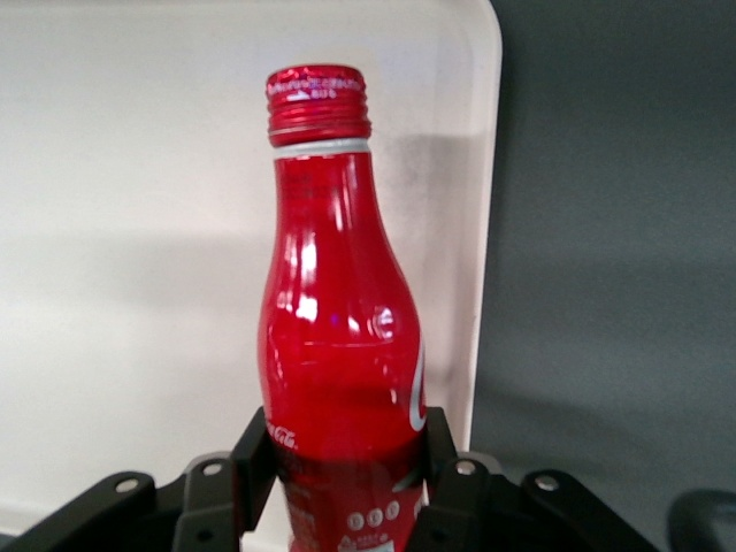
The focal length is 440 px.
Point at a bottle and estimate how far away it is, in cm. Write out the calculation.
Location: (340, 357)
Edge pixels: (262, 312), (414, 306)
Apparent span = sqrt((414 - 262)^2 + (312 - 306)^2) = 152 px
Actual span ≈ 4.1 cm
Distance from the camera = focal length * actual span / apparent span = 440 * 4.1 / 152 = 11.9 cm
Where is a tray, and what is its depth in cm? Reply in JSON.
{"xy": [139, 200], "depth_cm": 21.6}
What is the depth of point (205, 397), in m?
0.223
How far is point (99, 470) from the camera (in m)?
0.240
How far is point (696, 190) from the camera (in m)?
0.176
